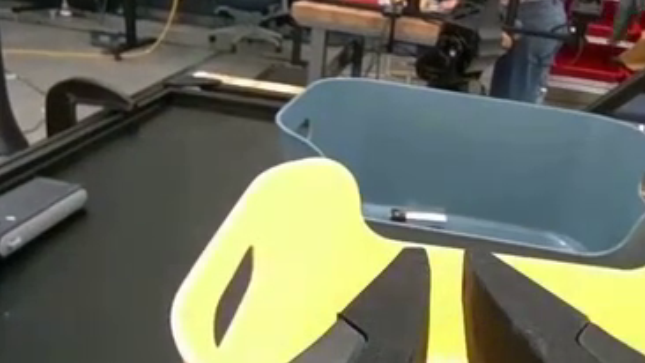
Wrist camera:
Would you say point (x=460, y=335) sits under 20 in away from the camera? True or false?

true

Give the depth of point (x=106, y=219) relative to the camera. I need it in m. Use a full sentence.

Along the camera's viewing axis, point (x=106, y=219) is 0.489 m out.

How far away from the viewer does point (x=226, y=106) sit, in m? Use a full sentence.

Point (x=226, y=106) has a depth from the camera of 0.804 m.

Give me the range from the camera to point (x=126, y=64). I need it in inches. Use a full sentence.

The depth of point (x=126, y=64) is 135.4 in.

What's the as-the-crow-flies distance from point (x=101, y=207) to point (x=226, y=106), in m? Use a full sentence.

The actual distance between point (x=101, y=207) and point (x=226, y=106) is close to 0.326 m.

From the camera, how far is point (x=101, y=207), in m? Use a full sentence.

Looking through the camera, point (x=101, y=207) is about 0.508 m away.

